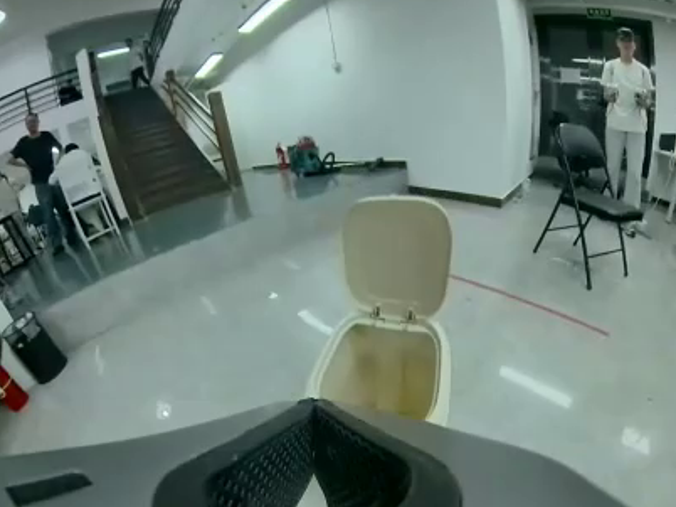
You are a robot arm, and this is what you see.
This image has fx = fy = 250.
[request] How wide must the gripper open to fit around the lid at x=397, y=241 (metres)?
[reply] 0.181 metres.
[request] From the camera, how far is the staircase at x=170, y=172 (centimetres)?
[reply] 299.0 centimetres.
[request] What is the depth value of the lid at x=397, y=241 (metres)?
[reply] 0.399 metres.
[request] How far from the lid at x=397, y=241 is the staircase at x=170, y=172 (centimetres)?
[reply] 361.5 centimetres.
